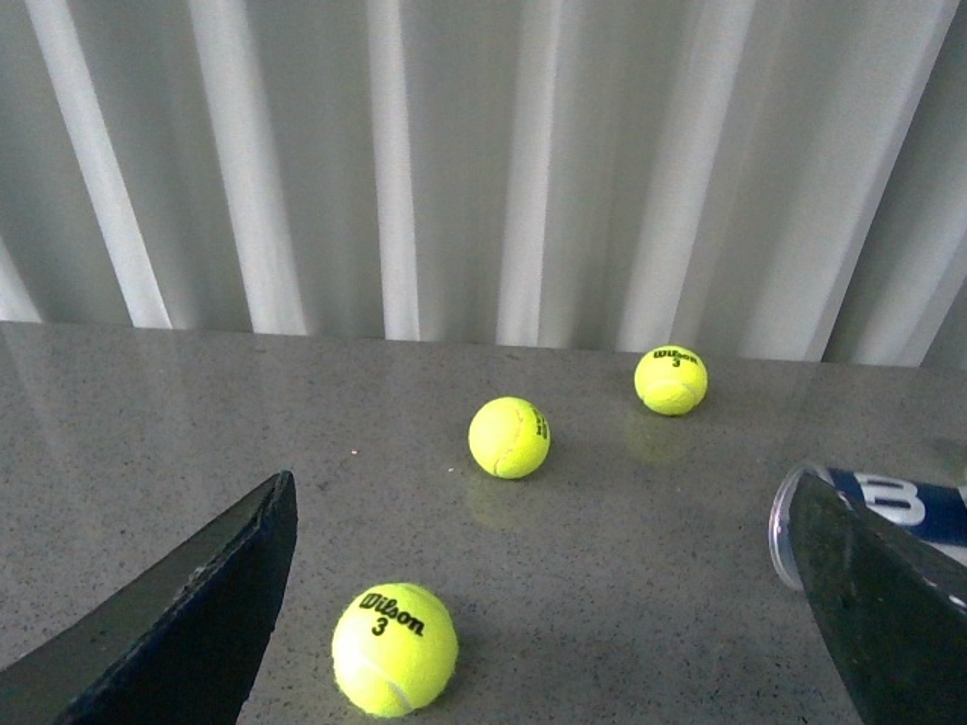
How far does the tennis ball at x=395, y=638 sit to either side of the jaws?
5.4 centimetres left
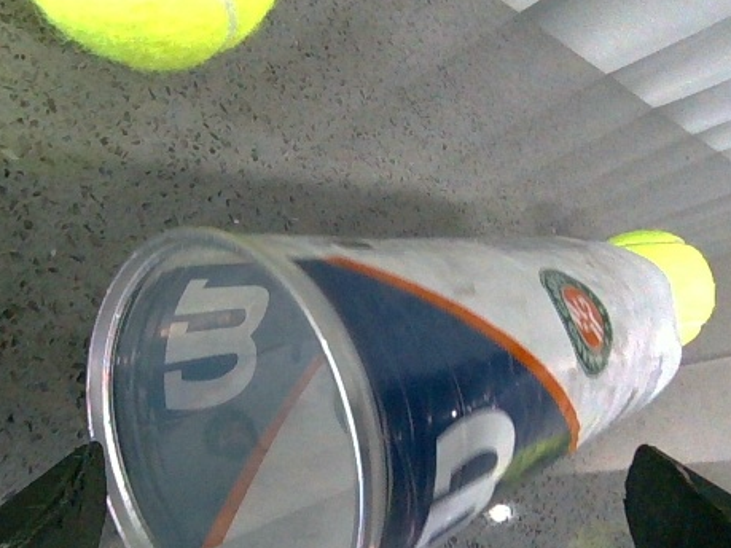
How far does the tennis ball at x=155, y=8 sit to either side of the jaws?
4.0 centimetres left
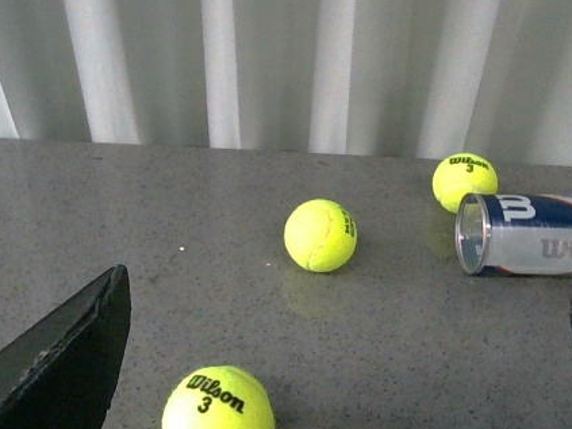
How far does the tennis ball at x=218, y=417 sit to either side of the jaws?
5.4 centimetres left
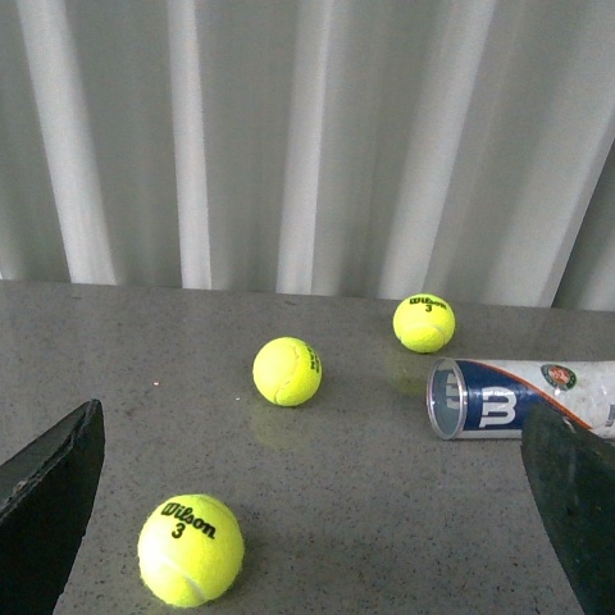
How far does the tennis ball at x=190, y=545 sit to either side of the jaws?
5.2 centimetres left
